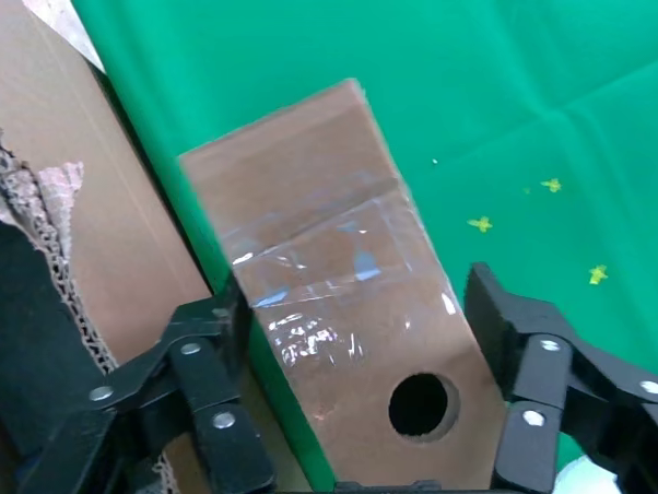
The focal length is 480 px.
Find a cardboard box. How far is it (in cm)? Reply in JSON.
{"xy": [297, 180], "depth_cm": 13.5}
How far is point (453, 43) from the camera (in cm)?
36.5
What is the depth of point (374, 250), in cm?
13.4
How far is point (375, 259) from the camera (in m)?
0.134
